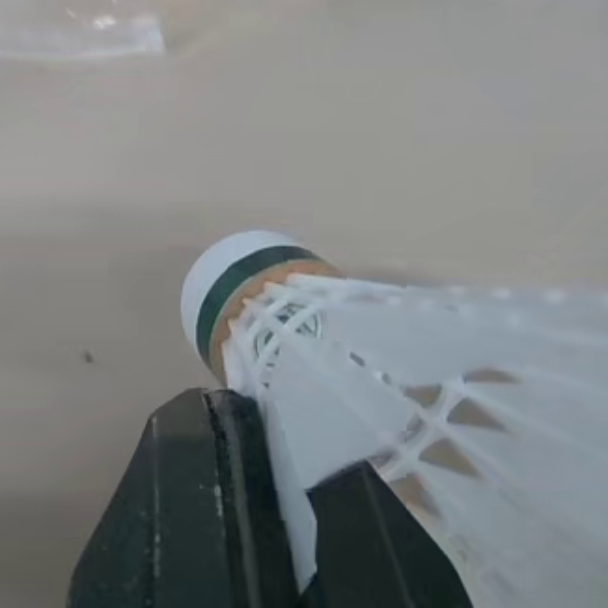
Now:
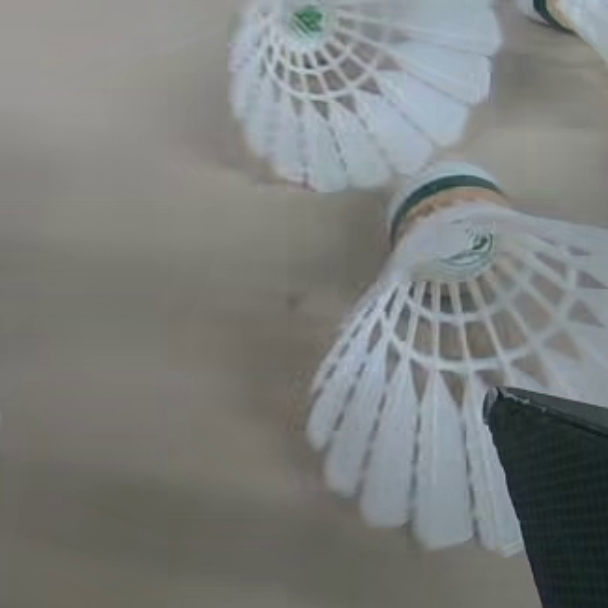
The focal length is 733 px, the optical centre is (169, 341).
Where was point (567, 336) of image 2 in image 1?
out of view
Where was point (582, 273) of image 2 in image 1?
out of view
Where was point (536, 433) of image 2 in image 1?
on the gripper
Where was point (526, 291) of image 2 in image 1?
out of view
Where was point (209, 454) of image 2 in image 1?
out of view
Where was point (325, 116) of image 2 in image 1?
out of view
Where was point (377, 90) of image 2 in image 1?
out of view
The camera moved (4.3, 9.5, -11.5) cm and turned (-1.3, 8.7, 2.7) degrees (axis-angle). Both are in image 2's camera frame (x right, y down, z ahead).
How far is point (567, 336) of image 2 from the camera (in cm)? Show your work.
Match in image 1: out of view, so can't triangulate
Depth by eye ≈ 14.1 cm
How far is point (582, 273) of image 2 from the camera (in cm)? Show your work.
Match in image 1: out of view, so can't triangulate
Depth by eye ≈ 14.5 cm
